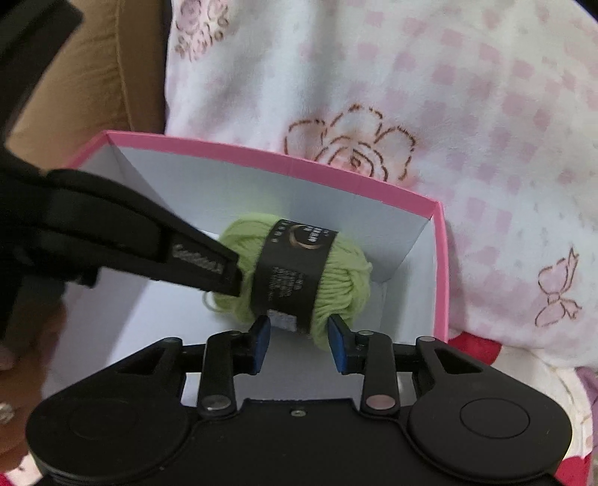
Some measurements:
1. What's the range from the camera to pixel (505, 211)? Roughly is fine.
Depth: 21cm.
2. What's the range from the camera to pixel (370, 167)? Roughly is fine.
Depth: 23cm.
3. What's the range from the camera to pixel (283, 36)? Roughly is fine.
Depth: 19cm.
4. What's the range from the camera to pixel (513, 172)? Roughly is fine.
Depth: 19cm.
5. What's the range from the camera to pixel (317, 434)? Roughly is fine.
Depth: 5cm.
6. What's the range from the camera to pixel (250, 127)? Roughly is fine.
Depth: 24cm.
